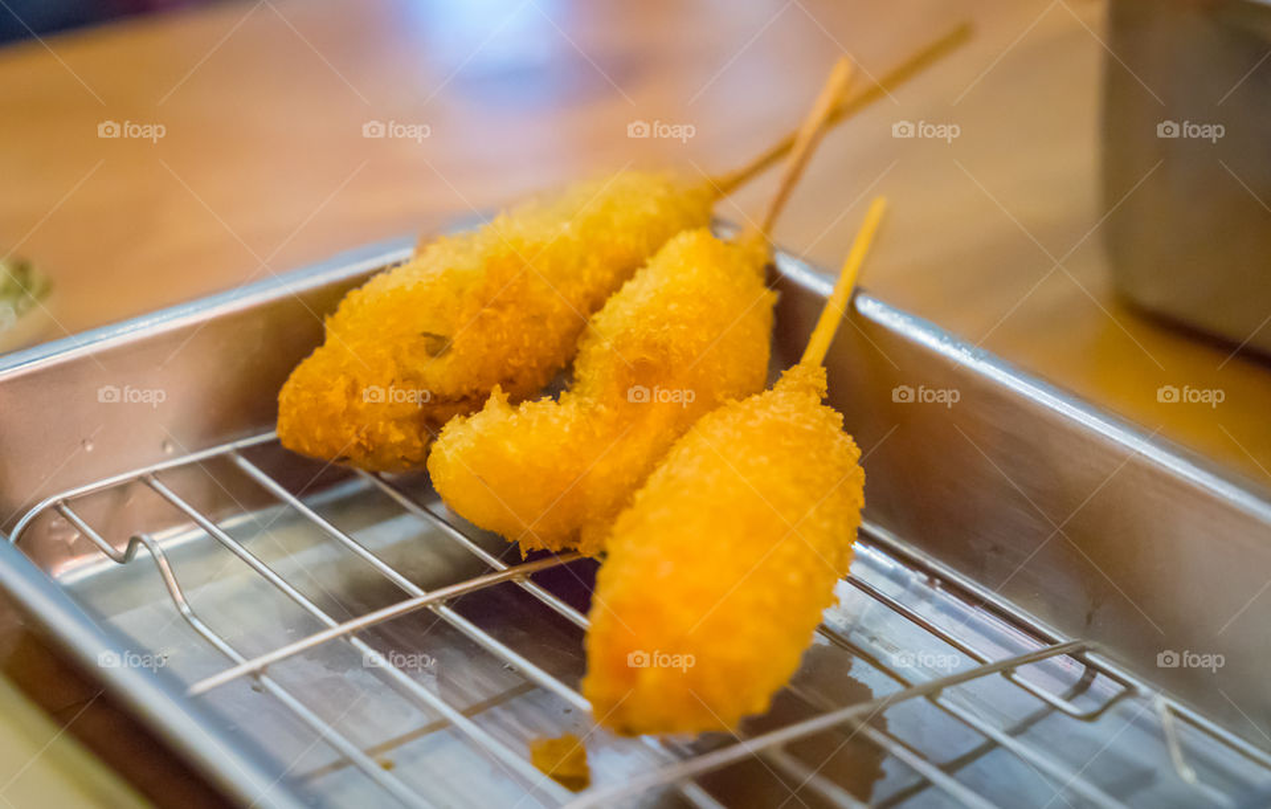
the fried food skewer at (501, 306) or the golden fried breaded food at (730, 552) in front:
the golden fried breaded food
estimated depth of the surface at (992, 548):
309 mm
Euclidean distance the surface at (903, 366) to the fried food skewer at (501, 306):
83 mm
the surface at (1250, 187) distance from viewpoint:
337 mm
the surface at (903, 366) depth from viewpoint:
321 mm
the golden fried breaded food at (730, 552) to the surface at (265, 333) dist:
129 mm
